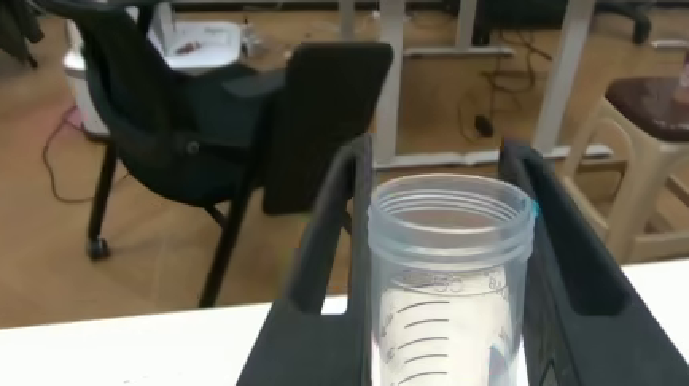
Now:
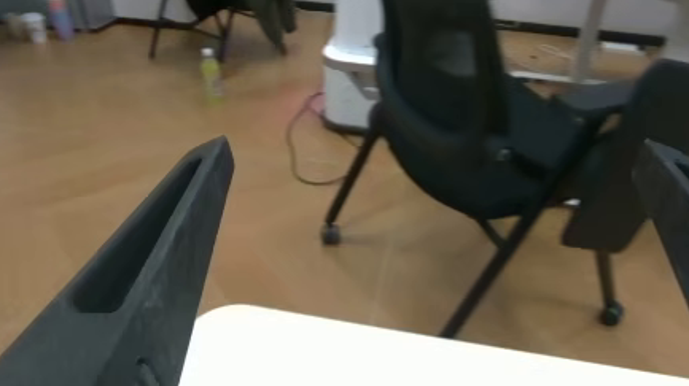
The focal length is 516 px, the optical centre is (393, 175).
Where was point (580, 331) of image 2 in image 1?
[347, 282]
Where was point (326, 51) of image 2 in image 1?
[68, 60]
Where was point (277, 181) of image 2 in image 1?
[35, 207]
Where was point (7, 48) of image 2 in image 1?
out of view
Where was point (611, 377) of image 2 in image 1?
[133, 327]
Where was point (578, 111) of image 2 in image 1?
[245, 99]
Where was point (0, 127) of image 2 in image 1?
out of view
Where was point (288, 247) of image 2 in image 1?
[52, 272]
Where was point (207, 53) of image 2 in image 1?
out of view
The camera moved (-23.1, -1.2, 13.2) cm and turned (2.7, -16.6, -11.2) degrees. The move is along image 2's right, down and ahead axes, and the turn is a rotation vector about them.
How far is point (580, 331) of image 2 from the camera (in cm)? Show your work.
Match in image 1: (347, 282)
Lens distortion: small
Corrected for the turn = (347, 282) rotated by (-2.7, 16.6, 11.2) degrees = (474, 312)
Shift in x = 474 − 580 = -106 px
Pixels from centre = 474 − 393 = 81 px
Depth = (focal length × move right − pixels from centre × move ahead) / shift = (516 × (-23.1) − 81 × 13.2) / (-106) = (-11919.6 − 1069.2) / (-106) = -12988.8 / (-106) = 122.5 cm
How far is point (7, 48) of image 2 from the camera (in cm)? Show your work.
Match in image 1: out of view, so can't triangulate
Estimated depth ≈ 236.4 cm
